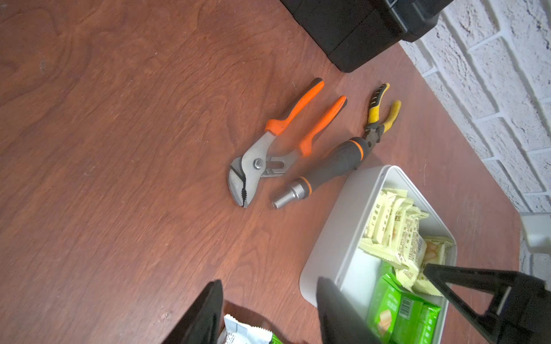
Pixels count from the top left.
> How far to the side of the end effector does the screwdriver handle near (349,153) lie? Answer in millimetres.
96 millimetres right
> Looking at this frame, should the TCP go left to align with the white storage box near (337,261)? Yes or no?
No
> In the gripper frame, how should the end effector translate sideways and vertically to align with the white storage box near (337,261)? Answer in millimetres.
68 millimetres right, 78 millimetres down
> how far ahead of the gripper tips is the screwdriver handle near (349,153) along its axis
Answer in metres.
Around 0.165 metres
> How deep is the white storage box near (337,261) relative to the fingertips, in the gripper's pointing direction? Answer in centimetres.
Around 7.9 centimetres
